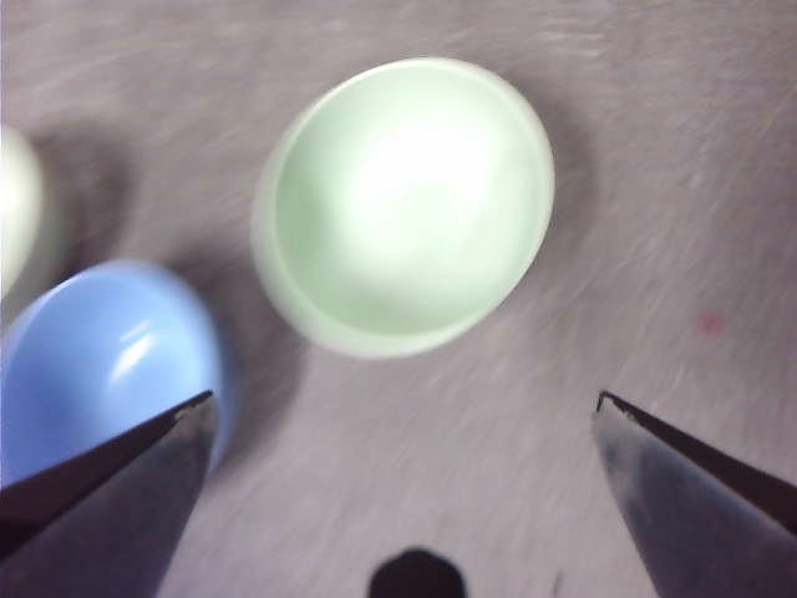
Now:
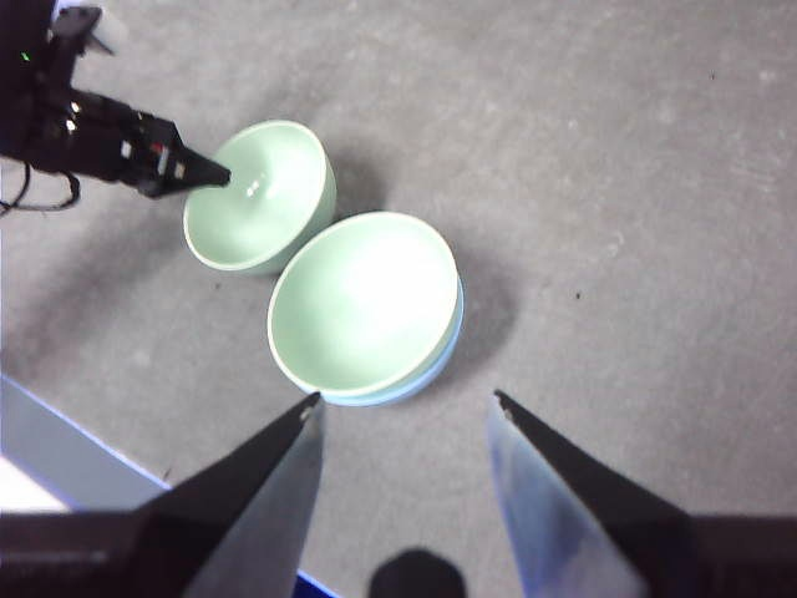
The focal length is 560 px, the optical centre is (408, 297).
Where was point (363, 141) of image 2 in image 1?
[79, 129]
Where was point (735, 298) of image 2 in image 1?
[575, 229]
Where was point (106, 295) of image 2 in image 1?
out of view
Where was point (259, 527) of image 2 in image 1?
on the gripper
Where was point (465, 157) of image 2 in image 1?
[209, 116]
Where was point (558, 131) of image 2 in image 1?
[315, 43]
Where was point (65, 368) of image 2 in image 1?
out of view
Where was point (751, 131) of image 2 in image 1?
out of view
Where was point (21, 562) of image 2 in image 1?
on the gripper
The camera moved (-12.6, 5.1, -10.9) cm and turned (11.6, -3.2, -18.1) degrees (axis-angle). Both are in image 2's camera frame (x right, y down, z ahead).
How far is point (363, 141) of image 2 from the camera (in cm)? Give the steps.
Same point in image 1: (79, 129)
Lens distortion: small
Corrected for the turn = (79, 129) rotated by (-11.6, 3.2, 18.1) degrees = (181, 168)
Shift in x = 181 - 363 = -182 px
Pixels from centre = 181 - 408 = -227 px
Depth = (focal length · move right - pixels from centre · move ahead) / shift = (560 · (-12.6) - (-227) · (-10.9)) / (-182) = (-7056 - 2474.3) / (-182) = -9530.3 / (-182) = 52.4 cm
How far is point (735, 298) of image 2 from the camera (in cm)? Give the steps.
Same point in image 1: (575, 229)
Lens distortion: small
Corrected for the turn = (575, 229) rotated by (-11.6, 3.2, 18.1) degrees = (606, 402)
Shift in x = 606 - 735 = -129 px
Pixels from centre = 606 - 408 = 198 px
Depth = (focal length · move right - pixels from centre · move ahead) / shift = (560 · (-12.6) - 198 · (-10.9)) / (-129) = (-7056 - (-2158.2)) / (-129) = -4897.8 / (-129) = 38.0 cm
